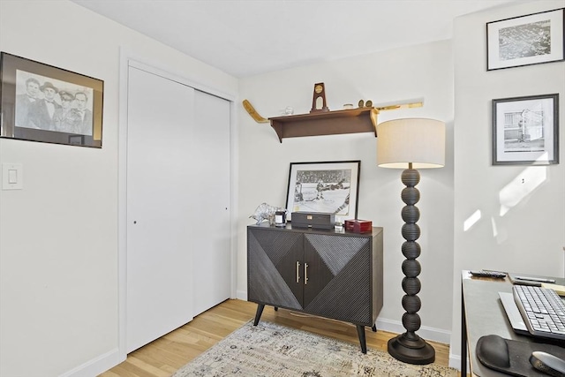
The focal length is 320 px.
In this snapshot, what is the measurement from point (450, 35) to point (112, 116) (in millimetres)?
2581

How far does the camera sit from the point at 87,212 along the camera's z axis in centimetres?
208

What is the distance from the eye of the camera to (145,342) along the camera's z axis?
8.08ft

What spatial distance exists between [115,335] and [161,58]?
2.13 meters

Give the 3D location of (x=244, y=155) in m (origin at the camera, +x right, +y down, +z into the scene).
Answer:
(-0.42, -0.35, 3.46)

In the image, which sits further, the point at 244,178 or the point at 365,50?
the point at 244,178

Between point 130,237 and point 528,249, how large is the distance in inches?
106

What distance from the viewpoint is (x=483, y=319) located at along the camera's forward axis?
1.05 m

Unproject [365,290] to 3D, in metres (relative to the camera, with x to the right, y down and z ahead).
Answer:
(0.60, 0.74, 2.31)

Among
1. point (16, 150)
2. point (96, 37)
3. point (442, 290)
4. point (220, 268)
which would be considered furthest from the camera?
point (220, 268)

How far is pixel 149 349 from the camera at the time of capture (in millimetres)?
2434

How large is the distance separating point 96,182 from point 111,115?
1.58 feet

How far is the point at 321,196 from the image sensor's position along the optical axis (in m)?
2.95

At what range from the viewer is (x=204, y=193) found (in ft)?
10.2

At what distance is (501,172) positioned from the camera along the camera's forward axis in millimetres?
2086

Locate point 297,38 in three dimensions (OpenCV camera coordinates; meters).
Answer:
(0.12, -1.18, 2.51)

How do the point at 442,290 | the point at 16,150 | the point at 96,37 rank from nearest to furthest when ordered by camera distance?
the point at 16,150 < the point at 96,37 < the point at 442,290

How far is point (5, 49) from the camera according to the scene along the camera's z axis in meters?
1.70

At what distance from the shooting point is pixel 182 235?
281 centimetres

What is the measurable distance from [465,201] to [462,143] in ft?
1.32

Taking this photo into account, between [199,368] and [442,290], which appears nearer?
[199,368]

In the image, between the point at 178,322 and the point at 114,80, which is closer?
the point at 114,80

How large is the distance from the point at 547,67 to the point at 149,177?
2.82 metres
